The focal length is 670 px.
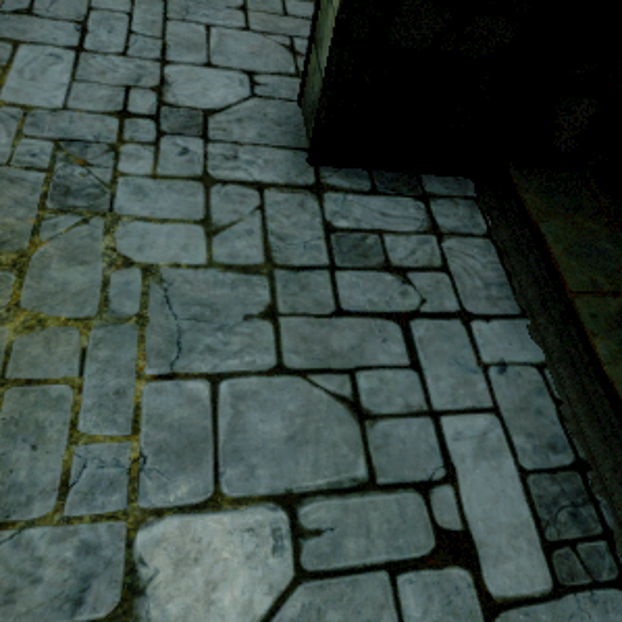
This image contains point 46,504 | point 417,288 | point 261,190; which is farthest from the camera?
point 261,190

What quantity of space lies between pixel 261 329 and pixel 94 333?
0.99m

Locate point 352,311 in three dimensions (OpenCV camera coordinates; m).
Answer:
(0.32, -0.01, 4.79)

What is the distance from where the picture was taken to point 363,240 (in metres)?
5.28

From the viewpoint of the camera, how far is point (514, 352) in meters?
4.77

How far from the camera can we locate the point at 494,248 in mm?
5474

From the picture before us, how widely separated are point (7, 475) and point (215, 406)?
106 cm

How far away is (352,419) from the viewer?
13.9 feet

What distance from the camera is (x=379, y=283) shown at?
5.00 meters

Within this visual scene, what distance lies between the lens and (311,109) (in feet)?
19.2

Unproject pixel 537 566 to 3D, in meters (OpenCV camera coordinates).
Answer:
(1.31, 1.45, 3.78)

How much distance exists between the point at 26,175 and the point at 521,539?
419cm

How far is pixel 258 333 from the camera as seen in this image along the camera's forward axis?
14.9ft

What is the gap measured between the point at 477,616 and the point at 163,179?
12.3ft

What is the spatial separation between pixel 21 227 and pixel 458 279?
310cm

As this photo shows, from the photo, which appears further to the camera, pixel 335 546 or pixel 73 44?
pixel 73 44

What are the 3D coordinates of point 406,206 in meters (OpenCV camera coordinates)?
(0.85, -0.91, 5.64)

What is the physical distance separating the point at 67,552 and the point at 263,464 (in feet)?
3.31

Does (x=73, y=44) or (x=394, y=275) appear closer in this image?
(x=394, y=275)

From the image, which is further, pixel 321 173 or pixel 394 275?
pixel 321 173

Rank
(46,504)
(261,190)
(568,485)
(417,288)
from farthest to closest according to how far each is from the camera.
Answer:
(261,190) → (417,288) → (568,485) → (46,504)

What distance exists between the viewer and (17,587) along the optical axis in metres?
3.44

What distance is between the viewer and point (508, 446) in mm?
4258
